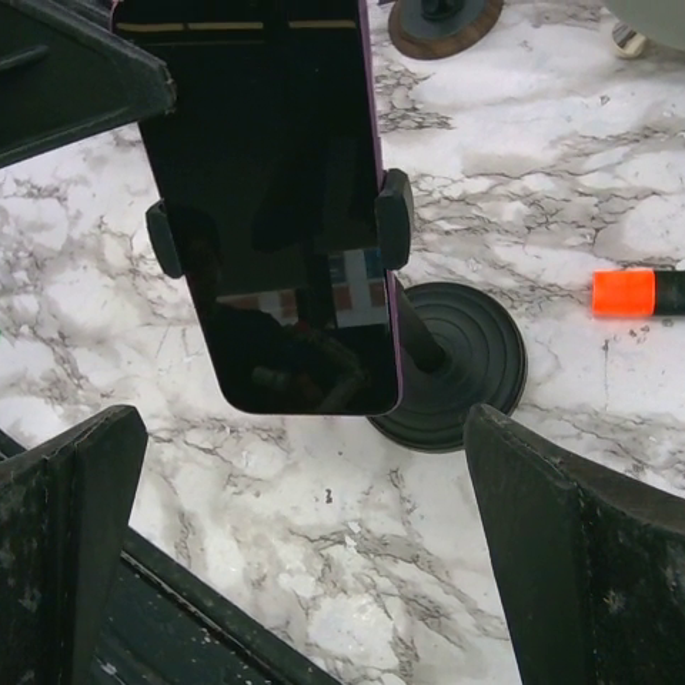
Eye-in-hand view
<question>Along the line the hand is pointing, how far ahead of the fingertips does the orange highlighter at (637, 293) lie, in millimeters? Use a full sentence.</question>
<answer>The approach depth from the fingertips to the orange highlighter at (637, 293) is about 147 millimeters.</answer>
<question>How far forward until the jaws are level with the phone at (263, 156), in millimeters? Use a full sentence.</question>
<answer>Ignoring sideways offset, the phone at (263, 156) is ahead of the fingertips along the gripper's axis by 63 millimeters.</answer>
<question>What is the lateral distance, with direction, from the gripper tips to the orange highlighter at (637, 293), in millimeters? Use a full sentence.</question>
<answer>To be in line with the orange highlighter at (637, 293), the fingertips should slide 187 millimeters right.</answer>
<question>For alignment with the phone at (263, 156), would you move the gripper left or right? Use a full sentence.</question>
<answer>The lateral correction needed for the phone at (263, 156) is to the left.</answer>
